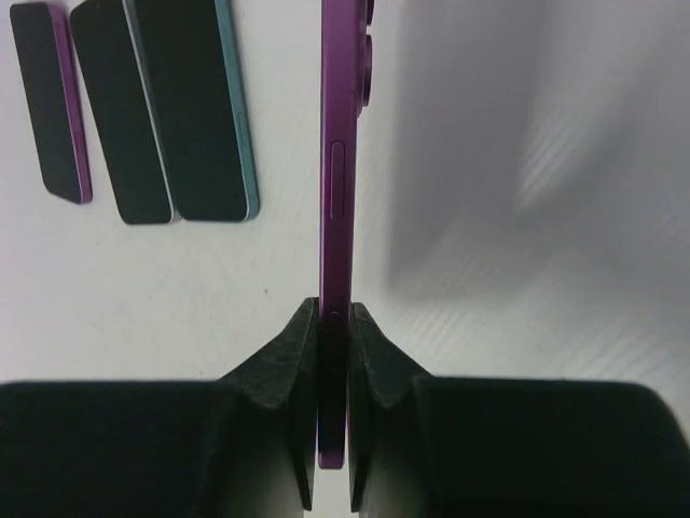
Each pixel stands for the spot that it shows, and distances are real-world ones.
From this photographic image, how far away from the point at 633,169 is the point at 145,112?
25.2cm

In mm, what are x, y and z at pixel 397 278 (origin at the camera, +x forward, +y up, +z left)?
(196, -10, -25)

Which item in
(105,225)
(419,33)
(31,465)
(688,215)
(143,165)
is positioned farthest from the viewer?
(105,225)

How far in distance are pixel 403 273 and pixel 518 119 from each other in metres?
0.079

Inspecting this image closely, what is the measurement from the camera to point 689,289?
0.446 feet

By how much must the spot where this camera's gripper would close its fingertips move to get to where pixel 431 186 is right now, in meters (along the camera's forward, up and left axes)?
(0.025, 0.048, -0.040)

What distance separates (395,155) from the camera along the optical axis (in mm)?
181

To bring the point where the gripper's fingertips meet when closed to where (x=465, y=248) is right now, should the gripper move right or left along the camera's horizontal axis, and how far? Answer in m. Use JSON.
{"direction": "right", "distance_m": 0.053}

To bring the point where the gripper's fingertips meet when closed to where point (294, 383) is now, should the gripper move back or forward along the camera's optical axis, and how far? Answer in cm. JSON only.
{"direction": "back", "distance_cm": 7.3}

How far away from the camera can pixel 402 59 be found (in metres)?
0.168

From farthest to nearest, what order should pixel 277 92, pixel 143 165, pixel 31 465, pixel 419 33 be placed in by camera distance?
pixel 143 165 > pixel 277 92 > pixel 419 33 > pixel 31 465

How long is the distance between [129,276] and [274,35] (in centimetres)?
22.2

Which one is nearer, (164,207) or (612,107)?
(612,107)

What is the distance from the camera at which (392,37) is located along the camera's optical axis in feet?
0.550

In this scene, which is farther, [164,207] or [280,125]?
[164,207]

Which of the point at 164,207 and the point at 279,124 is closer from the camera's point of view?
the point at 279,124

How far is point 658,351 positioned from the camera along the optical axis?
145 millimetres

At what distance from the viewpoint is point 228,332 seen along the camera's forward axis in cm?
27.7

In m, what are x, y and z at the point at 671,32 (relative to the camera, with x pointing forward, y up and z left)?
(0.123, 0.065, -0.096)

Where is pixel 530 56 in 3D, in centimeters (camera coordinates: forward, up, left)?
(14.3, 6.8, -6.4)

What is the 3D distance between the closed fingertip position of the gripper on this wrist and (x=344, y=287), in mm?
42

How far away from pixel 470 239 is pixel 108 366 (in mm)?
366

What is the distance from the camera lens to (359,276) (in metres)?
0.207

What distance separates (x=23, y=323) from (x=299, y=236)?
1.501 ft

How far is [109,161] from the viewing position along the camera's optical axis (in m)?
0.292

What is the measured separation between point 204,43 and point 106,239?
193 mm

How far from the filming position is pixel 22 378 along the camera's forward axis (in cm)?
54.9
